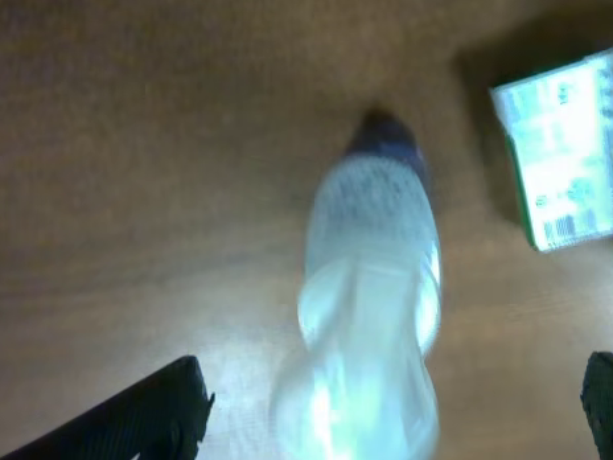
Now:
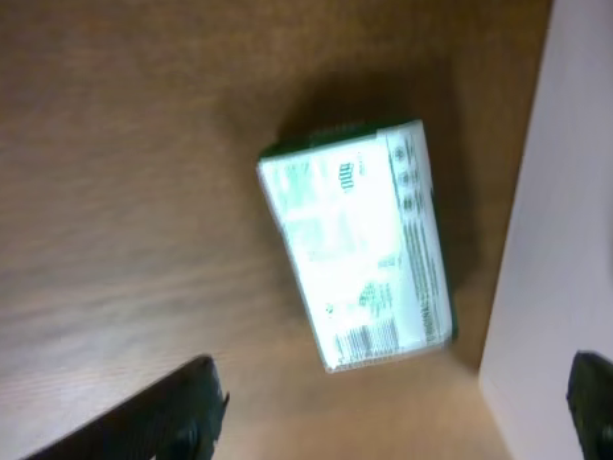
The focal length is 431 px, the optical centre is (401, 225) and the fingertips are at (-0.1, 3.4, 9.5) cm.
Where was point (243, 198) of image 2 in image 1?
[467, 126]
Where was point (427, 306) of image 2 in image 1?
out of view
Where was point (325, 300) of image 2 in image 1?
[541, 193]
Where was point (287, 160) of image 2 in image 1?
[519, 85]
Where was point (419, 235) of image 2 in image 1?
out of view
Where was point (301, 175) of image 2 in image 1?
[530, 95]
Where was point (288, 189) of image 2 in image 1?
[520, 107]
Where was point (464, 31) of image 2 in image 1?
out of view
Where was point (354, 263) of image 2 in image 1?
[565, 162]
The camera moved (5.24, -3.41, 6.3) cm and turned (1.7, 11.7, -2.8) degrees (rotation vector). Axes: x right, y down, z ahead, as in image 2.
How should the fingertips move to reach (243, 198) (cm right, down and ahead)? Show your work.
Same point in image 1: (467, 126)
Lens distortion: small
Without the rotation = (467, 126) rotated by (-1.7, -11.7, 2.8) degrees = (383, 142)
Parallax in x = 383 - 243 = 140 px
Pixels from centre = 383 - 401 = -18 px
Depth = (focal length * move right - pixels from centre * move ahead) / parallax = (431 * 5.24 - (-18) * 6.3) / 140 = (2258.44 - (-113.4)) / 140 = 2371.84 / 140 = 16.9 cm
Right of the camera = (x - centre x) * depth / focal length = (243 - 401) * 16.9 / 431 = -6.2 cm
Down from the camera = (y - centre y) * depth / focal length = (198 - 225) * 16.9 / 431 = -1.1 cm
From the fingertips = (right, down, depth) - fingertips = (-6.2, -1.1, 16.9) - (-0.1, 3.4, 9.5) = (-6.1, -4.5, 7.4) cm
Between the fingers? no
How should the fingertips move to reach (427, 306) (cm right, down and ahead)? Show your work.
Same point in image 1: out of view, so can't triangulate
Estimated depth ≈ 16.2 cm
Right of the camera = (x - centre x) * depth / focal length = (427 - 401) * 16.2 / 431 = 1.0 cm
Down from the camera = (y - centre y) * depth / focal length = (306 - 225) * 16.2 / 431 = 3.0 cm
From the fingertips = (right, down, depth) - fingertips = (1.0, 3.0, 16.2) - (-0.1, 3.4, 9.5) = (1.1, -0.4, 6.7) cm
Between the fingers? no
